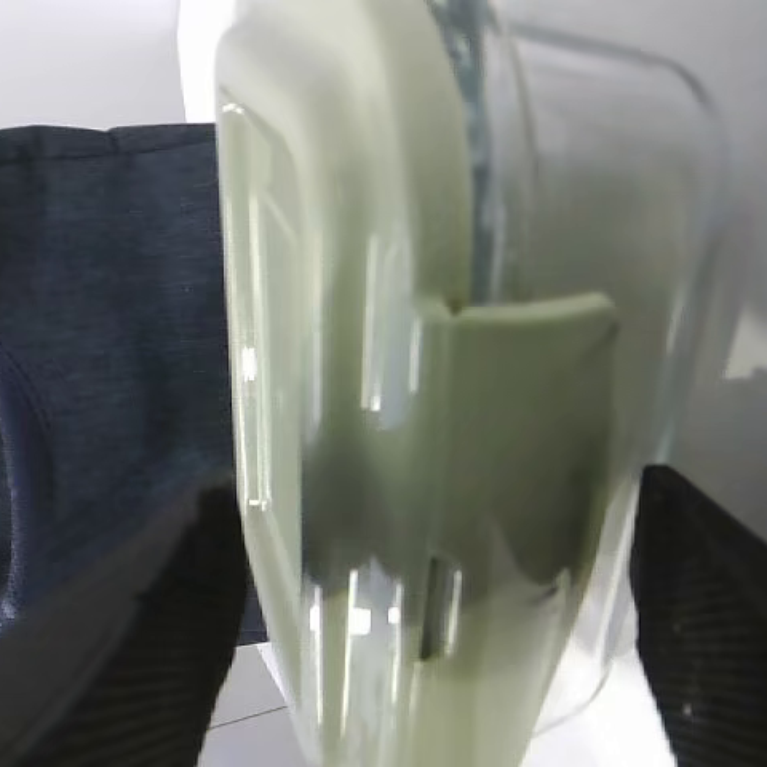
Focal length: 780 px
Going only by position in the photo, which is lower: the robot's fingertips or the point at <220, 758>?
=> The point at <220, 758>
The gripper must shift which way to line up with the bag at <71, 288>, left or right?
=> Left
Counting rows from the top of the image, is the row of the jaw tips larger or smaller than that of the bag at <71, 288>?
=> Larger
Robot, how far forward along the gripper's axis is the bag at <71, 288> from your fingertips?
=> 0.206 metres
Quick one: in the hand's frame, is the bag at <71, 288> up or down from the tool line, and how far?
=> Down by 0.035 metres
